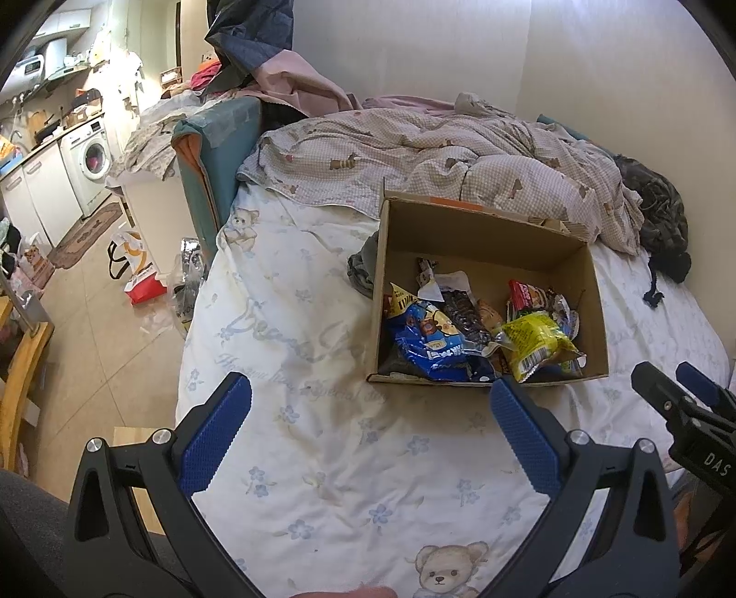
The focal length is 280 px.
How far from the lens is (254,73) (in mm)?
611

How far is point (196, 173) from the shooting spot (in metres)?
0.40

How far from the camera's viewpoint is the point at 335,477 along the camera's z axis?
22.4 centimetres

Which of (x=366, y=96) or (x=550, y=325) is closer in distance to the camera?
(x=550, y=325)

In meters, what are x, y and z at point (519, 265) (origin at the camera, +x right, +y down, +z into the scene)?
(0.216, -0.042, 0.369)

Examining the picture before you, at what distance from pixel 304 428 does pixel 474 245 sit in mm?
292

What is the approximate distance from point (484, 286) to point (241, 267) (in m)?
0.36

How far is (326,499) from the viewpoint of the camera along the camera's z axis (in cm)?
20.7

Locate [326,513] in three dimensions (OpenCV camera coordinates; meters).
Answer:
(-0.039, 0.197, 0.197)

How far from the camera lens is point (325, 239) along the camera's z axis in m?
0.48

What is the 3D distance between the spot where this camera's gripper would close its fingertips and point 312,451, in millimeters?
168

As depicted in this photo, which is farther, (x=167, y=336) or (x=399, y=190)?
(x=167, y=336)

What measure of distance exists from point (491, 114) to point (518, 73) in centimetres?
68.2

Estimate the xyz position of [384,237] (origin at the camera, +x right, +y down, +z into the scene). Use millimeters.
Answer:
(14, -54, 263)

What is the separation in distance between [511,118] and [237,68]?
117.4 centimetres

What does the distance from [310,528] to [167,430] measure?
0.675 feet

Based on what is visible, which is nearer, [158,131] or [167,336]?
[158,131]

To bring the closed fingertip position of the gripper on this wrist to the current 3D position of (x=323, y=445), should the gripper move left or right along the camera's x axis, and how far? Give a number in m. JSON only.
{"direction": "left", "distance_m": 0.045}

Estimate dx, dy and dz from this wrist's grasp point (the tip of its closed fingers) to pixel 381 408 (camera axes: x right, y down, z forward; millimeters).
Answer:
(12, 83, 149)

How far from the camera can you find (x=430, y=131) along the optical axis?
0.62 m

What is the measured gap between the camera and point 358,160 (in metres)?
0.61

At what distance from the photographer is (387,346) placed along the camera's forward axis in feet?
0.90

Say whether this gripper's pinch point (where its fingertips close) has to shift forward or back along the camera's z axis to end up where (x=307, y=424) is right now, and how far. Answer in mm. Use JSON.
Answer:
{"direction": "forward", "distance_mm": 126}

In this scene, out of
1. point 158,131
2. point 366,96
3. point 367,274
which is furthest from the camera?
point 366,96

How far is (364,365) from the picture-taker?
31.2 cm

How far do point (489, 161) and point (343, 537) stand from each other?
2.155ft

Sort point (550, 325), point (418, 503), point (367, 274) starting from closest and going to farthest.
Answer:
point (418, 503) → point (550, 325) → point (367, 274)
